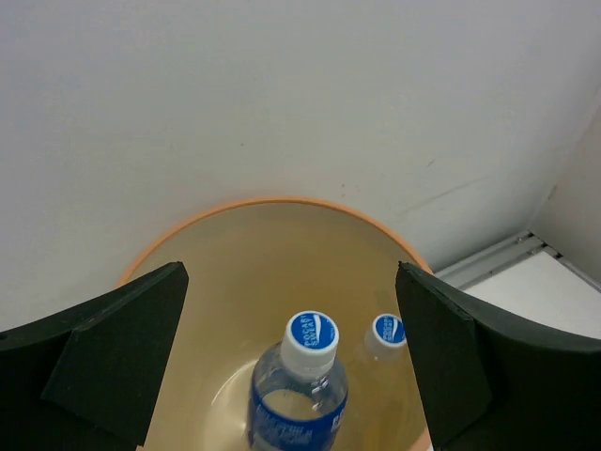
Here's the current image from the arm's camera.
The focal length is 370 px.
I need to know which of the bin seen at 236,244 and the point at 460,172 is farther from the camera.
point at 460,172
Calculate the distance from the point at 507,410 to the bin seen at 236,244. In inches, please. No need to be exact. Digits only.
11
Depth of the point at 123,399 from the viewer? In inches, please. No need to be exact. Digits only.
4
